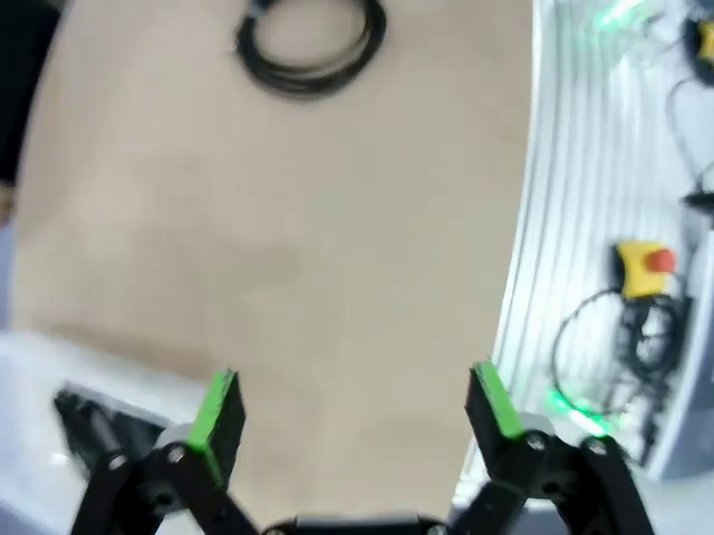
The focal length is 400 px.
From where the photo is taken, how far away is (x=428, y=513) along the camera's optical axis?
0.42 metres

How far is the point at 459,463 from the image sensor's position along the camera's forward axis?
418 millimetres

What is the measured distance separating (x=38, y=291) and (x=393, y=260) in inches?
16.92

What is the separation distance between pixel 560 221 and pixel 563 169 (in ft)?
0.26

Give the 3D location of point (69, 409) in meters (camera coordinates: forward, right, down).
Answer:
(0.355, -0.321, 0.152)

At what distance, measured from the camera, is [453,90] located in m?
0.39

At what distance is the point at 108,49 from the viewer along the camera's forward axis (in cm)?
37.1

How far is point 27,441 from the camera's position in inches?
14.97

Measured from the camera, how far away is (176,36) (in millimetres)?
374

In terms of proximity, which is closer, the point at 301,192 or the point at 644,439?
the point at 301,192

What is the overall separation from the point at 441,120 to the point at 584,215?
0.31m

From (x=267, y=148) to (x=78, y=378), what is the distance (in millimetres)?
282

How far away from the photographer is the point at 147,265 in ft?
1.29

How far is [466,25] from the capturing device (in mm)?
382

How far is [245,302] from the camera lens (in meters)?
0.40

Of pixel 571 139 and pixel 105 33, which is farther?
pixel 571 139

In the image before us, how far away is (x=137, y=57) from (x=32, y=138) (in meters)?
0.18

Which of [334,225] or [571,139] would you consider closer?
[334,225]

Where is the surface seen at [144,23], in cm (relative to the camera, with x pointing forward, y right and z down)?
(37.1, -25.3, -29.9)

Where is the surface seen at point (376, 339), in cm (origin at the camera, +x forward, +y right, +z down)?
(40.4, 2.0, 6.6)

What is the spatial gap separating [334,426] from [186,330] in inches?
7.32
